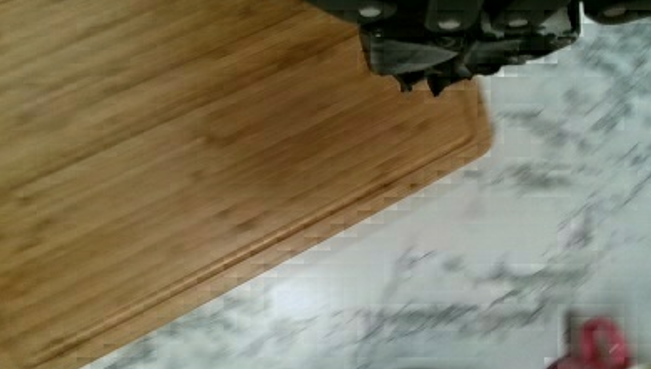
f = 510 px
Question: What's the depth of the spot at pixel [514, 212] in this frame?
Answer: The spot at pixel [514, 212] sits about 43.0 cm away.

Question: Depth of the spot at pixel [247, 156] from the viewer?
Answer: It's roughly 40.0 cm from the lens.

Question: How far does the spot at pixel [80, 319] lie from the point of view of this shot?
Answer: About 37.5 cm from the camera.

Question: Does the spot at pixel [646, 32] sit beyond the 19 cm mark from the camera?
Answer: yes

